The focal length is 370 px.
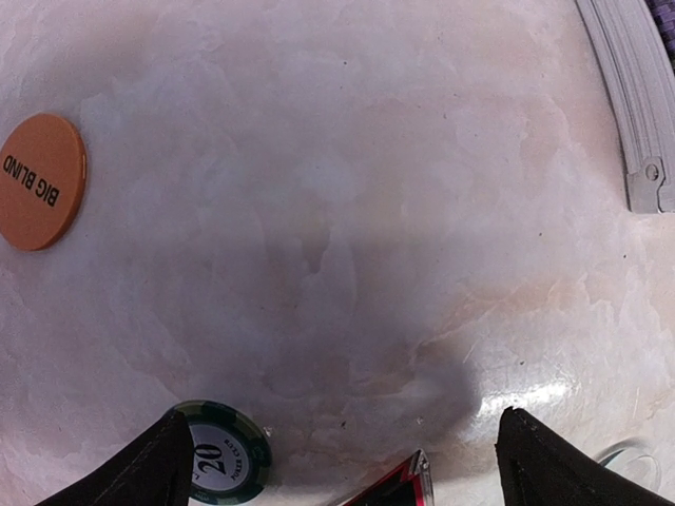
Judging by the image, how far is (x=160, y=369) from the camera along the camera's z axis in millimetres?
103

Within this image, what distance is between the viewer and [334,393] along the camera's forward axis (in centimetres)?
10.5

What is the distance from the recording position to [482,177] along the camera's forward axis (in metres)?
0.106

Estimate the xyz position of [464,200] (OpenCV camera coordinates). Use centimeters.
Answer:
(3.7, -1.6, 10.6)

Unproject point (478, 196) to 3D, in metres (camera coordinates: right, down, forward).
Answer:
(0.042, -0.017, 0.106)

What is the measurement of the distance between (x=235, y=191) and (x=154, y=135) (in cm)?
3.3

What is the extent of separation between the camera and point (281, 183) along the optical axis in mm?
104

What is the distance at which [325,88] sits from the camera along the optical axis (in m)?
0.104

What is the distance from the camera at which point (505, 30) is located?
105mm

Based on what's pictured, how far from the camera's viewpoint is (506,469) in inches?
3.34

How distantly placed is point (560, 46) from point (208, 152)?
0.129 m

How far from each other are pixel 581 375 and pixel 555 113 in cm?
9.2

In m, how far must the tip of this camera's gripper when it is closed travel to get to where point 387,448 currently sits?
0.021

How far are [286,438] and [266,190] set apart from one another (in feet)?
0.246

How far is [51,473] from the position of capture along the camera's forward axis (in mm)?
101

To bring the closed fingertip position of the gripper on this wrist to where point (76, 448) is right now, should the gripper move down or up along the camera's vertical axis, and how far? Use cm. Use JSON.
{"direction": "down", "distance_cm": 2.2}

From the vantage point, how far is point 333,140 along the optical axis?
104 millimetres

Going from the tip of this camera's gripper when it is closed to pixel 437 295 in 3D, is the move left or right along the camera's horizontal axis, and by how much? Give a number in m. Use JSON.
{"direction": "right", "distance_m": 0.027}

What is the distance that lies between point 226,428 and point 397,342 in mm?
58

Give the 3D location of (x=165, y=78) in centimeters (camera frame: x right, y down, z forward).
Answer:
(-5.6, -5.6, 10.2)

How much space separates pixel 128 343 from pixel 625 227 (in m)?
0.176

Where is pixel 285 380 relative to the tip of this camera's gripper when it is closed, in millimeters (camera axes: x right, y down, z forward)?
(-17, -14, 10)
